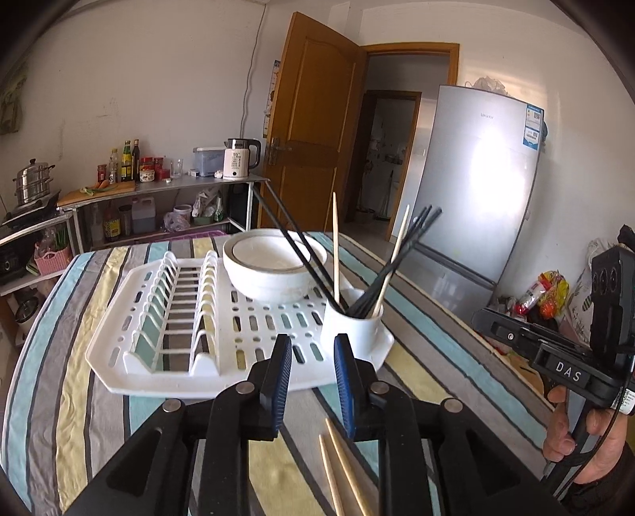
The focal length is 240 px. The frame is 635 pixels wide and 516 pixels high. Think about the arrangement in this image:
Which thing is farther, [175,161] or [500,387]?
[175,161]

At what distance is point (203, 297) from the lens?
0.322 meters

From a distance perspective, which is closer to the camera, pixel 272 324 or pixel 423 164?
pixel 272 324

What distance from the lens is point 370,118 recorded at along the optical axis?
2854mm

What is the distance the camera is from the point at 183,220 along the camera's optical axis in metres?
1.365

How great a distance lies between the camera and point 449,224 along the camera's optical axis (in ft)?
2.951

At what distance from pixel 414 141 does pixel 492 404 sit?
9.751 ft

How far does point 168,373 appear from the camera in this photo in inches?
8.28

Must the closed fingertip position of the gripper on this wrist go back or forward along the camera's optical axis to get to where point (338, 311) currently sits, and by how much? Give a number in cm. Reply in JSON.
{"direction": "forward", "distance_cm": 13.3}

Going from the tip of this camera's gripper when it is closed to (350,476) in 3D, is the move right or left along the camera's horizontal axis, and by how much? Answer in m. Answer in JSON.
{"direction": "right", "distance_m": 0.031}

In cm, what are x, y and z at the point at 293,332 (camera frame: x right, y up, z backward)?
(-2.9, -7.1, -31.6)

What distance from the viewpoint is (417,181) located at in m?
2.552

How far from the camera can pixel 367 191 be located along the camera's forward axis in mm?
3641

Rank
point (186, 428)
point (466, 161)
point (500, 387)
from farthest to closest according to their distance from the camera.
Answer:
point (466, 161) → point (500, 387) → point (186, 428)

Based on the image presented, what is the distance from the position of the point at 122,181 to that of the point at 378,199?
366.9 cm

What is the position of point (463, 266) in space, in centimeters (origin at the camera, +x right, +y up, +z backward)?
(62.6, 4.6, -89.3)

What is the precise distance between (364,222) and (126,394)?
12.227 ft

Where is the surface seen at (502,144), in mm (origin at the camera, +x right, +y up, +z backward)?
(718, 511, -617)

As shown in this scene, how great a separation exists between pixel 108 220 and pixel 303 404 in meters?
1.494

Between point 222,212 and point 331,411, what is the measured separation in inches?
63.60

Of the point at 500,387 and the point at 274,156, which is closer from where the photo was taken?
the point at 500,387

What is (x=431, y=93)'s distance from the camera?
6.458ft

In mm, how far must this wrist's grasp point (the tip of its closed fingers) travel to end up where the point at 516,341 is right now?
152

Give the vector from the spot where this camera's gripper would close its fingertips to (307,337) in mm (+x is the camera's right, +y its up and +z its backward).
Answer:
(-9, -43, -181)

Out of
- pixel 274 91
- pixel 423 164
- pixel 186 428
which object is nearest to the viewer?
pixel 186 428

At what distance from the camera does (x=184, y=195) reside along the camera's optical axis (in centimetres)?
142.6

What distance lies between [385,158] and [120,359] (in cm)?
423.1
